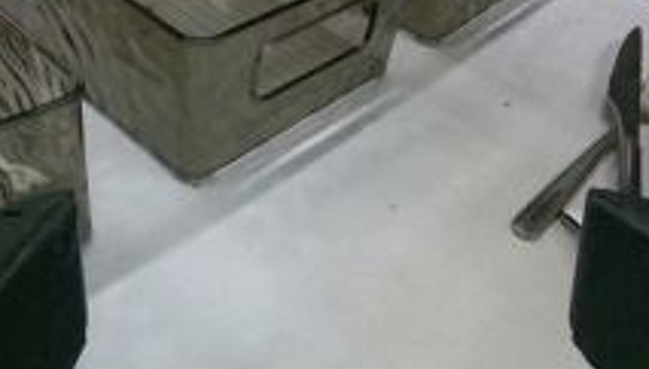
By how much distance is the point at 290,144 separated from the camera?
1.071 feet

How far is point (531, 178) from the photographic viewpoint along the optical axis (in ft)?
1.11

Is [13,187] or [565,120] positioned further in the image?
[565,120]

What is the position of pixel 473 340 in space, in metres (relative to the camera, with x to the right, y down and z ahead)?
(0.058, 0.061, 0.263)

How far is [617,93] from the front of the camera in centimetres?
38.6

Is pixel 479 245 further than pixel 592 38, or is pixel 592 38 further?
pixel 592 38

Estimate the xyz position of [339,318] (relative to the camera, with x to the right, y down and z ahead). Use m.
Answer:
(0.005, 0.052, 0.259)

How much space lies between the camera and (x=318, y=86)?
0.33 meters

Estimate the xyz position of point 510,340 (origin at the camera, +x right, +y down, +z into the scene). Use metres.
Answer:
(0.072, 0.061, 0.266)

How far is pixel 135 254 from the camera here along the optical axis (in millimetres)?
265

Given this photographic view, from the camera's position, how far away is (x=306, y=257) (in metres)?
0.28

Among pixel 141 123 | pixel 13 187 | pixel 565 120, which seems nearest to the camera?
pixel 13 187

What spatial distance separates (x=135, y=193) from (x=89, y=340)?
0.245ft

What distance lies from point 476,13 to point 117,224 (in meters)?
0.28

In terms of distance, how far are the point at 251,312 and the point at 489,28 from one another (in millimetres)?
271

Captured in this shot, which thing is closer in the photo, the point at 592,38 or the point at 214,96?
the point at 214,96

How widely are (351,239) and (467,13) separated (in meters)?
0.20

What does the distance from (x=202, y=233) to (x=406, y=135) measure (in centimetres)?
12.4

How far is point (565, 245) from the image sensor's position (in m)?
0.31

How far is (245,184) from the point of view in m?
0.30

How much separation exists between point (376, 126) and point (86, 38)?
15.0 centimetres

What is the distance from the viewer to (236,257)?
27.2cm

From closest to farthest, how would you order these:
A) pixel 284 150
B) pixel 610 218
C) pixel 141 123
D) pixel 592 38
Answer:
pixel 610 218, pixel 141 123, pixel 284 150, pixel 592 38
